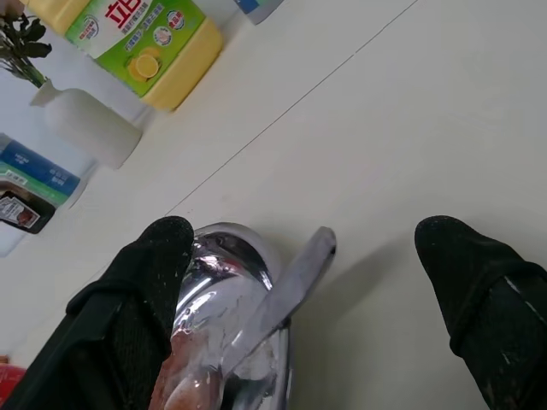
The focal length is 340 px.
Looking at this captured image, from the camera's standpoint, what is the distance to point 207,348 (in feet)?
0.50

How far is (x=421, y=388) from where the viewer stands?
9.1 cm

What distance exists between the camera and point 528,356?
0.06 metres

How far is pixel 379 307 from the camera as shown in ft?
0.38

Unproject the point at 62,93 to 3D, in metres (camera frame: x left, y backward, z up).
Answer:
(0.285, -0.459, 0.154)

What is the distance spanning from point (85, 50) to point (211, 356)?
0.41 meters

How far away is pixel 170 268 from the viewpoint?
0.273 feet

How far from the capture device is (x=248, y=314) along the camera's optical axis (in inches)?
5.46

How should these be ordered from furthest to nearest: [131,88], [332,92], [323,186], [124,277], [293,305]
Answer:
1. [131,88]
2. [332,92]
3. [323,186]
4. [293,305]
5. [124,277]

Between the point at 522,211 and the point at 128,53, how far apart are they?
43.7 centimetres

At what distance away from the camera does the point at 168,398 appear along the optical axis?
0.15m

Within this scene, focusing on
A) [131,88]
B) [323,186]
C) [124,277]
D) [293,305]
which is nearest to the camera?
[124,277]

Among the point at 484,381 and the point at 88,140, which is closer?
the point at 484,381

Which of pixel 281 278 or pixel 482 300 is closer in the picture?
pixel 482 300

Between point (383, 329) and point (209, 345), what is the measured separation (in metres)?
0.08

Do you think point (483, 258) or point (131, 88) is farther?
point (131, 88)

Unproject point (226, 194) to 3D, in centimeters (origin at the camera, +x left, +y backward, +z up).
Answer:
(3.1, -24.3, 0.8)

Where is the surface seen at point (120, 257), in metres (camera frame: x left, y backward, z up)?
(0.033, -0.075, -0.012)

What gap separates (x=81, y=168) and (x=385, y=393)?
28.79 inches

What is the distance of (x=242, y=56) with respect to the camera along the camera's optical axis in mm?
400

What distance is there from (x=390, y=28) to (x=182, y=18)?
30.6 centimetres

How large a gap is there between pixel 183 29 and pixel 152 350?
447 mm

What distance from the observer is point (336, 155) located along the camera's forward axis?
0.593 feet
